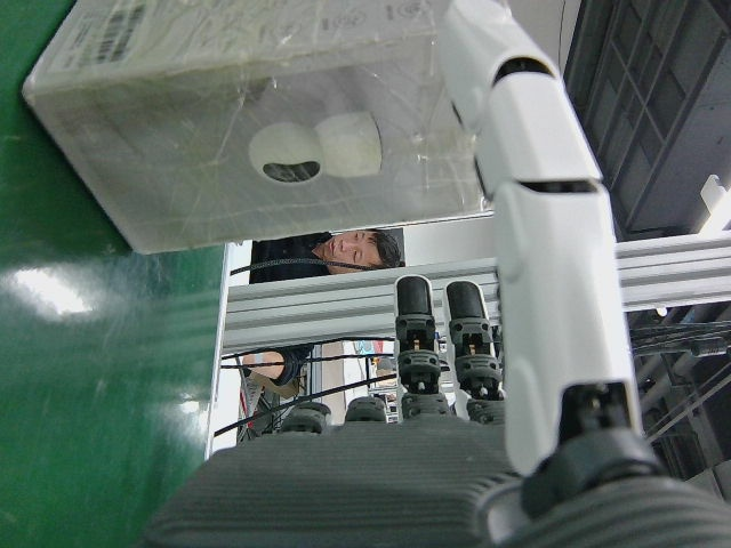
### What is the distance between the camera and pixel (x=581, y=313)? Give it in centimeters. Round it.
About 7 centimeters.

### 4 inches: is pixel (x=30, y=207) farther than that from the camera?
Yes.

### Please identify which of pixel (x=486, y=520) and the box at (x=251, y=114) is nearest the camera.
Pixel (x=486, y=520).

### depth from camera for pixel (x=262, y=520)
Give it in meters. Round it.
About 0.08 meters.

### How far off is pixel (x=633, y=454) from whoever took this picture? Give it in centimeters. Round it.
About 6 centimeters.

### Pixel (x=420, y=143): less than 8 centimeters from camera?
No.

